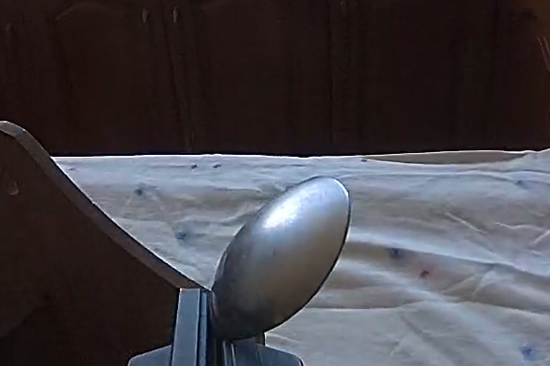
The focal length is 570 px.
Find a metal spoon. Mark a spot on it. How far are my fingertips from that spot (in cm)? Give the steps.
Where the fingertips would meet: at (209, 315), depth ~ 12.9 cm
Metal spoon: at (282, 255), depth ~ 10.4 cm
Forward = object depth - fingertip depth = 10.4 - 12.9 = -2.5 cm
Right of the fingertips ~ 1.3 cm
Down from the fingertips ~ -1.8 cm
Straight-line distance = sqrt(forward**2 + right**2 + down**2) = sqrt((-2.5)**2 + 1.3**2 + (-1.8)**2) = 3.3 cm
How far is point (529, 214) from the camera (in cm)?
34.0
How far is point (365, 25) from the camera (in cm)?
111.3
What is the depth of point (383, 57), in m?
1.139
